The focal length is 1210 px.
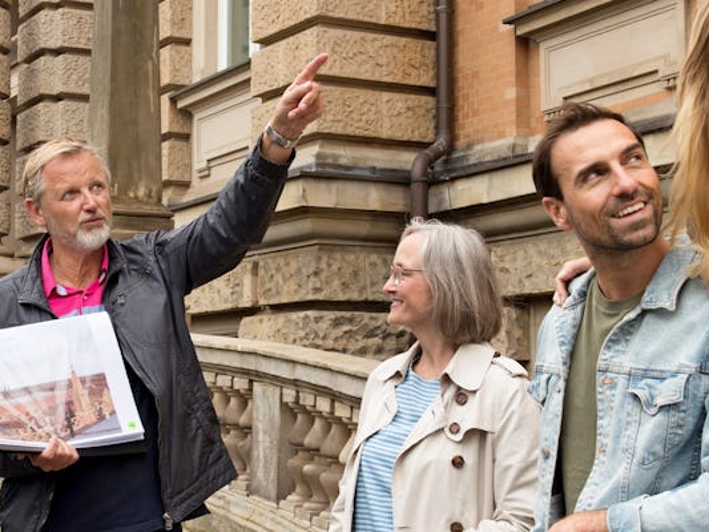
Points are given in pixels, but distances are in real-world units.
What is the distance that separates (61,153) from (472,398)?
1451mm

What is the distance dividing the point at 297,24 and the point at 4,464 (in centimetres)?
558

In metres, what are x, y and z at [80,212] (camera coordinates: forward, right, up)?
(3.52, -0.81, 0.16)

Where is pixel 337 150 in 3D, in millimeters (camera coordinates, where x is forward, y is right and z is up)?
(8216, -119, 781)

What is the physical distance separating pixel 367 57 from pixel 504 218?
5.06 feet

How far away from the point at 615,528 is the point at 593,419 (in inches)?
11.9

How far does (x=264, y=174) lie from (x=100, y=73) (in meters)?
6.46

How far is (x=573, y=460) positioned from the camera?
2.56 metres

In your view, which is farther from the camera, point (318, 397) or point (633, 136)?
point (318, 397)

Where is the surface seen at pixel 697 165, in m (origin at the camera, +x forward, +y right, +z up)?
(2.45, 0.68, 0.20)

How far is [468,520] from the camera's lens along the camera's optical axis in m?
3.00

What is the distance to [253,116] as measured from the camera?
28.9 feet

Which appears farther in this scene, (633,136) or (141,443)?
(141,443)

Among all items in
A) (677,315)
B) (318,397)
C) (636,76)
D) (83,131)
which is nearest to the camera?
(677,315)

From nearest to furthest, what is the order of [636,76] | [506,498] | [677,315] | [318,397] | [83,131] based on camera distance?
1. [677,315]
2. [506,498]
3. [318,397]
4. [636,76]
5. [83,131]

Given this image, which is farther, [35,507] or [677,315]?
[35,507]

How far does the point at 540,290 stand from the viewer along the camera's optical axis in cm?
754

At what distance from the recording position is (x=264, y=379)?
5675 millimetres

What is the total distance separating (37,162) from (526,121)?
199 inches

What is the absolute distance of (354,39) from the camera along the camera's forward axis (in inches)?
329

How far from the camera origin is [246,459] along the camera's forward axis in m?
5.90

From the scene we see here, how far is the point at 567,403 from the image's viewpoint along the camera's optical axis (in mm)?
2598

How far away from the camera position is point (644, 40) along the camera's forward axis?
730 centimetres
